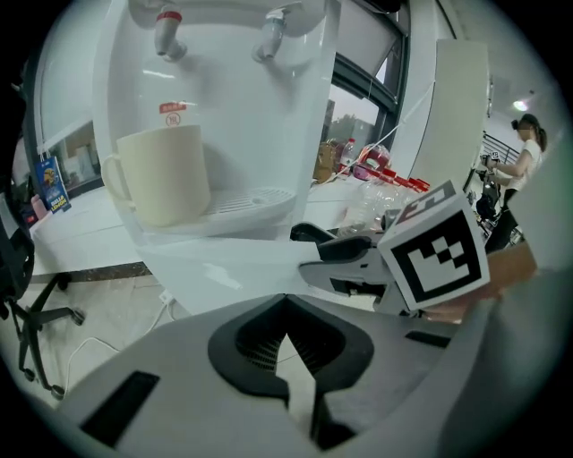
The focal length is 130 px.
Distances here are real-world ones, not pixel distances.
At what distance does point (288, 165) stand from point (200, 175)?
0.132 metres

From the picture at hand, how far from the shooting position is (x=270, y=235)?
0.311m

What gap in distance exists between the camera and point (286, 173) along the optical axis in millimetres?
210

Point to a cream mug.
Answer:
[161, 174]

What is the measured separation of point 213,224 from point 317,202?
1.820 feet

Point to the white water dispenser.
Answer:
(224, 117)

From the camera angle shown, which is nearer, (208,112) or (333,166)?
(208,112)

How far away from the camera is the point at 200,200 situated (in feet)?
0.415

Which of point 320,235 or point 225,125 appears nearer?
point 225,125

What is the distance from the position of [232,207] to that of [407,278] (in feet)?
0.614

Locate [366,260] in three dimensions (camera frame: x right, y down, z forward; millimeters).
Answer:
(83, 33, 123)

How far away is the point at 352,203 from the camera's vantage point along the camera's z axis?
2.350ft

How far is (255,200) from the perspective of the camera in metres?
0.182

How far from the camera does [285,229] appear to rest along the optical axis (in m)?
0.312

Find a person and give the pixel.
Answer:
(527, 161)

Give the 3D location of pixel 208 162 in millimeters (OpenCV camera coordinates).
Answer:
(-104, -91, 159)

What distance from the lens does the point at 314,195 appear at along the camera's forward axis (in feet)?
1.988

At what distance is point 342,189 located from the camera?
0.643 metres

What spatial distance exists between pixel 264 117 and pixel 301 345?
25.3 centimetres

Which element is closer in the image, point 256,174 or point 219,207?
point 219,207
